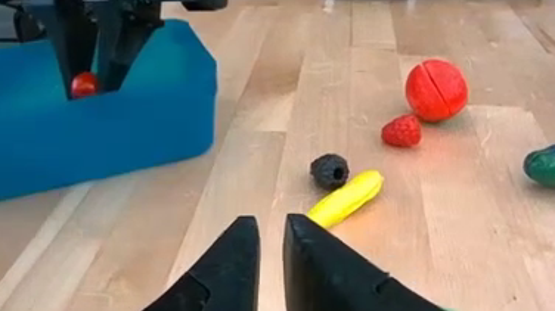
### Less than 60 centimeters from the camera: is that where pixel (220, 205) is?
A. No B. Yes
B

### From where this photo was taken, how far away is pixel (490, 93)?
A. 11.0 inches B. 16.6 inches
B

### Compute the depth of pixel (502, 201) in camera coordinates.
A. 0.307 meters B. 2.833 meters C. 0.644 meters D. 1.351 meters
A

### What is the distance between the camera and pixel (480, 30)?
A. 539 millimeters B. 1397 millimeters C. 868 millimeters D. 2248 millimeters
A

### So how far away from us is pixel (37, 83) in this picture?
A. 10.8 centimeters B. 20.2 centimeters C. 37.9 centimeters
C

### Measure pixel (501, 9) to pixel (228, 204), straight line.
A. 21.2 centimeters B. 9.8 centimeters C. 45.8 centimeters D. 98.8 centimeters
C

